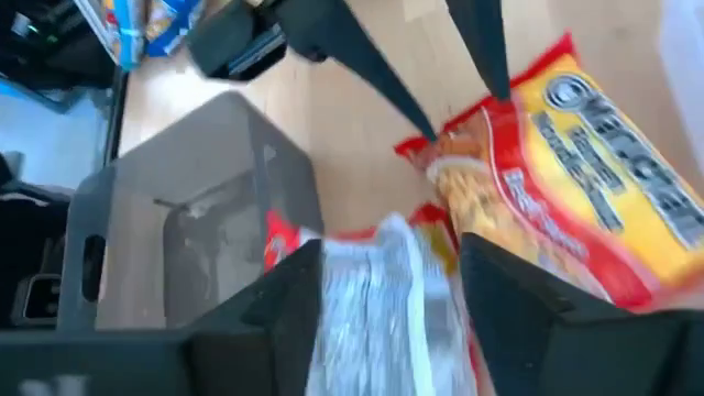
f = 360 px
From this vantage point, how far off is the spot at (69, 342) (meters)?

About 0.036 m.

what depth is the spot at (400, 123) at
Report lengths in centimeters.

Estimated at 26.5 cm.

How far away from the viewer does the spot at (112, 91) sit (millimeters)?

472 mm from the camera.

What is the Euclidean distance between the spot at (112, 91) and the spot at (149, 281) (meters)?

Close to 0.286 m.

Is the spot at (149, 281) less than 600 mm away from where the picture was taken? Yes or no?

Yes

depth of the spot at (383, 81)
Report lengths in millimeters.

It's roughly 159 mm from the lens.

